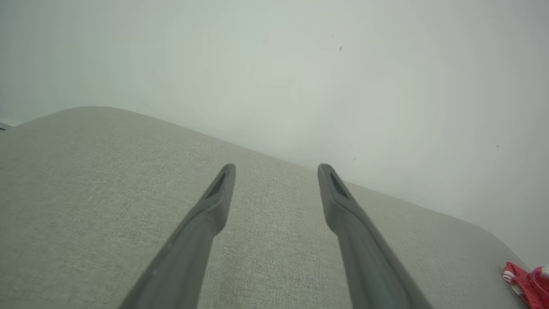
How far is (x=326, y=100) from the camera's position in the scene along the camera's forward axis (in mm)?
519

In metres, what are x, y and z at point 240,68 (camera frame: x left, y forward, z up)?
(0.078, 0.491, 0.191)

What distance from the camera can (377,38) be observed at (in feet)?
1.491

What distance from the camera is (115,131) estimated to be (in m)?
0.307

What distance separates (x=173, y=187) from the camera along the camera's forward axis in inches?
9.74

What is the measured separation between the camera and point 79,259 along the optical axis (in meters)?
0.156

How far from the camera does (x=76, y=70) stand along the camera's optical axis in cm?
49.8

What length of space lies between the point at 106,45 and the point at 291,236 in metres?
0.586

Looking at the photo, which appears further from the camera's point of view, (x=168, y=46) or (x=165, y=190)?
(x=168, y=46)

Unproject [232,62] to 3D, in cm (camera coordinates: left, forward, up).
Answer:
(9.6, 48.6, 20.2)

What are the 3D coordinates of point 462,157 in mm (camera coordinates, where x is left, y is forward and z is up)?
(-541, 584, -23)

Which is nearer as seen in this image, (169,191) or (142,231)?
(142,231)

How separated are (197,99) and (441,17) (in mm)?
586

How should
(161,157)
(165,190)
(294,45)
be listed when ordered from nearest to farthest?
(165,190) < (161,157) < (294,45)

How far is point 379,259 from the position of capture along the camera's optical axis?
0.192ft

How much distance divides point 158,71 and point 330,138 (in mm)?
464

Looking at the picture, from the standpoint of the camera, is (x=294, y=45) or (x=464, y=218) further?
(x=464, y=218)

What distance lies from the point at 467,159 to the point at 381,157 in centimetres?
25.6

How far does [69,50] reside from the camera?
47.9 cm

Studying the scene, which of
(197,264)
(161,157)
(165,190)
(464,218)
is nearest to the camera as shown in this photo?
(197,264)

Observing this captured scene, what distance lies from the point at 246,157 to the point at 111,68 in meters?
0.425

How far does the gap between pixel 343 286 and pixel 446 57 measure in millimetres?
547

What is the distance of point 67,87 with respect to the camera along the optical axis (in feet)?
1.695
